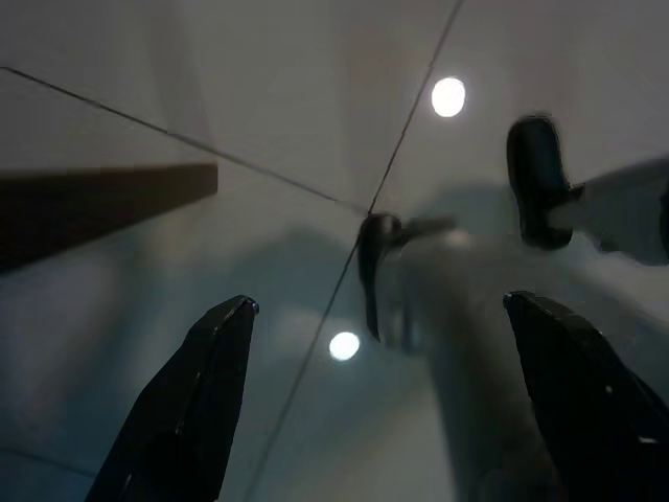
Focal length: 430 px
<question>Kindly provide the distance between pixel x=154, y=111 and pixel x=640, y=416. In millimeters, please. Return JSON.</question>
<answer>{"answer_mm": 595}</answer>
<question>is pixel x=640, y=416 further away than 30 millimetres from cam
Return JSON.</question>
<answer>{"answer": true}</answer>
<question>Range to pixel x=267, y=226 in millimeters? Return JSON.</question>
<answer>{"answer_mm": 590}</answer>
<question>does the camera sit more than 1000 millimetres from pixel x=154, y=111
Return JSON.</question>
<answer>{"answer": false}</answer>
